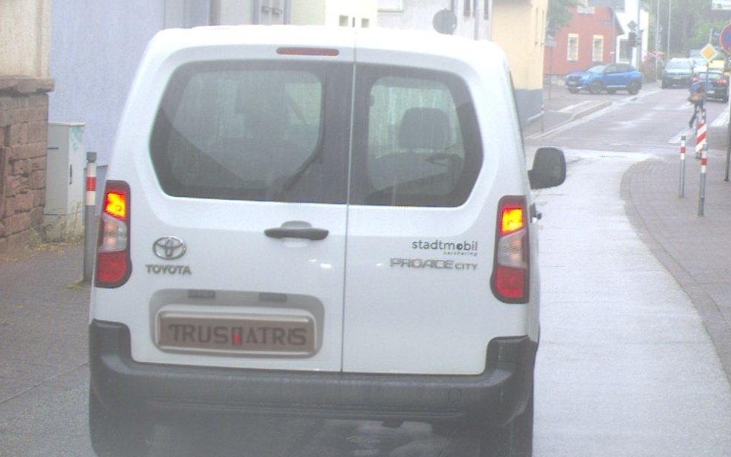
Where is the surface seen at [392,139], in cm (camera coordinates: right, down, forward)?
(10, -33, 965)

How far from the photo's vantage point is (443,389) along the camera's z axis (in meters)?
9.60

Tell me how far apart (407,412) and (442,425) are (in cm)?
14

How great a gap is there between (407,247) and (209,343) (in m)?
0.82

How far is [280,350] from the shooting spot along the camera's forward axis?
958 cm

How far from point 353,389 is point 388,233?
23.1 inches

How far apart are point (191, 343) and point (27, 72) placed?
11.0 metres

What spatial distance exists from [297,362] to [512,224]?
3.13ft

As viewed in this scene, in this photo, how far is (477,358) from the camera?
31.5ft

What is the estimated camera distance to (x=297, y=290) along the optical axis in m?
9.57

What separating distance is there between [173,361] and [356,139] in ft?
3.51

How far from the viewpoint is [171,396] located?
31.5ft

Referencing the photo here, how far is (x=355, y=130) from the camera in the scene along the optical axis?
962cm

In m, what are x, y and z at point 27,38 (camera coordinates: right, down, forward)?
(-2.67, -1.49, 20.34)

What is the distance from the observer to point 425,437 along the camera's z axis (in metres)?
9.51

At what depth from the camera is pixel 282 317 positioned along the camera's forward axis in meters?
9.58

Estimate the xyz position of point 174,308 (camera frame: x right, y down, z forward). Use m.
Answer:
(-0.71, 0.29, 9.63)

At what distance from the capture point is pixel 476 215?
961cm
